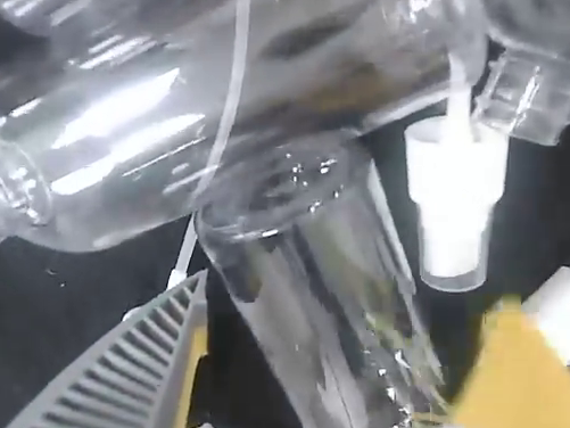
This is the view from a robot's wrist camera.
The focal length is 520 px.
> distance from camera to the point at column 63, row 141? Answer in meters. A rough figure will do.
Somewhere near 0.10 meters.
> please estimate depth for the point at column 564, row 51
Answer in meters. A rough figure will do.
The point at column 564, row 51 sits about 0.10 meters away.
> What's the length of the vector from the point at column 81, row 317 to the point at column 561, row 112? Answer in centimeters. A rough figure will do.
Roughly 14 centimeters in a straight line.
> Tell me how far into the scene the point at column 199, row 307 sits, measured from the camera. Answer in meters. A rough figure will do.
Depth: 0.12 meters.
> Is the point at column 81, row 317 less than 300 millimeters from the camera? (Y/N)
Y
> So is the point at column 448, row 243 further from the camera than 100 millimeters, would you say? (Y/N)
Y
